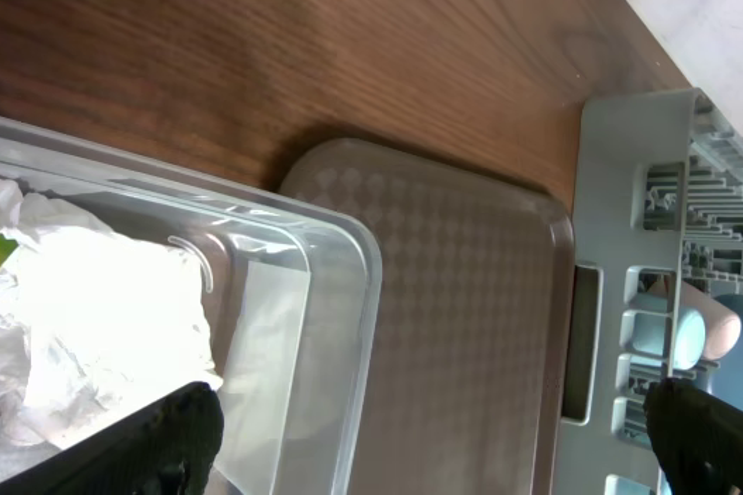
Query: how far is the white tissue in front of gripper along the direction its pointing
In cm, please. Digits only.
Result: 5.8
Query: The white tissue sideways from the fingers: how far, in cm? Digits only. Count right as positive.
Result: -11.6
